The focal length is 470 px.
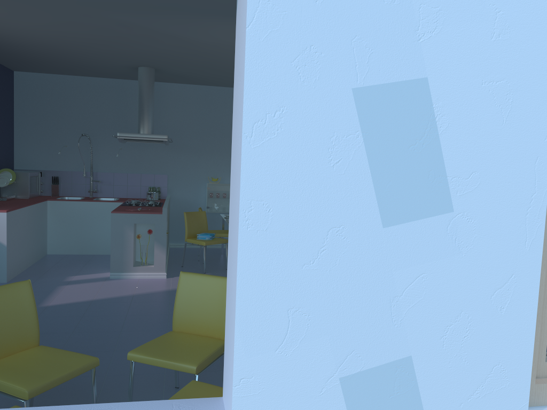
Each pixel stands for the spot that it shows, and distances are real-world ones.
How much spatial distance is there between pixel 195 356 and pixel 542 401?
1.54m

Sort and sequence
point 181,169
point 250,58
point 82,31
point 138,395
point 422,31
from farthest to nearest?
point 181,169
point 82,31
point 138,395
point 422,31
point 250,58

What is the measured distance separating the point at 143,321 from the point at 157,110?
4027 millimetres

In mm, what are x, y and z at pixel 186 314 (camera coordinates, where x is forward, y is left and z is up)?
(2667, 492, -618)

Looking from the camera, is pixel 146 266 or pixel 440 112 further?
pixel 146 266

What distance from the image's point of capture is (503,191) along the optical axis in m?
1.14

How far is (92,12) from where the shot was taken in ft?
12.5

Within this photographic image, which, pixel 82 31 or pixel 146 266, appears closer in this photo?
pixel 82 31

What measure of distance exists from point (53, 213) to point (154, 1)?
3.92m

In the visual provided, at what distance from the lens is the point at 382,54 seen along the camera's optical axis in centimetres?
105

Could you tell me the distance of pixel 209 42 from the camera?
4621mm

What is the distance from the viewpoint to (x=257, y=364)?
1055 mm

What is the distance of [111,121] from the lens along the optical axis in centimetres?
700

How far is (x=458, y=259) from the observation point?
113 cm

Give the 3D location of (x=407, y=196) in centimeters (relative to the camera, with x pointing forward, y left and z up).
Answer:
(109, -31, 2)

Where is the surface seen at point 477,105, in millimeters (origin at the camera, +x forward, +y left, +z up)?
(1104, -476, 231)

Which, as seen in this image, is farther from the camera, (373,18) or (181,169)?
(181,169)

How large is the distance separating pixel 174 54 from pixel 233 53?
0.67 meters

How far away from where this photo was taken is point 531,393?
1.27 meters

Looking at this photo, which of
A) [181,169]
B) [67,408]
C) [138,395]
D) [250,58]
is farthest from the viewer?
[181,169]

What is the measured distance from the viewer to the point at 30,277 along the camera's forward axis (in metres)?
5.17

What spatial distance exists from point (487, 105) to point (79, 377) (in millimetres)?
2744

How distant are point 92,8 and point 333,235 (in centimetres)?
349
